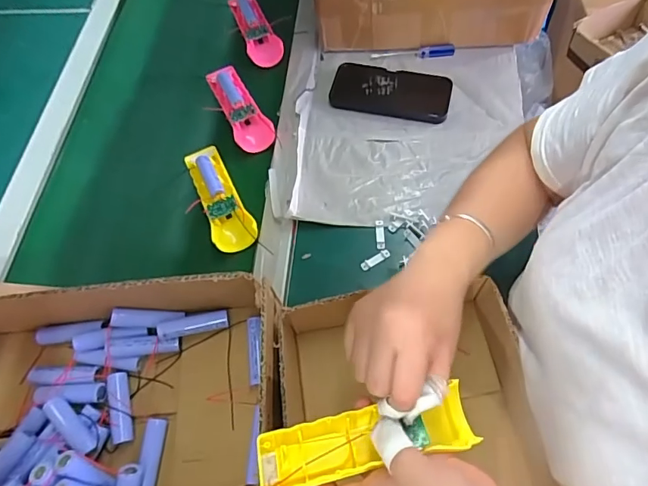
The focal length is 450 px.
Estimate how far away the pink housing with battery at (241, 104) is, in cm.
62.9
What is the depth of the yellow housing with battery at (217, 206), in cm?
56.6
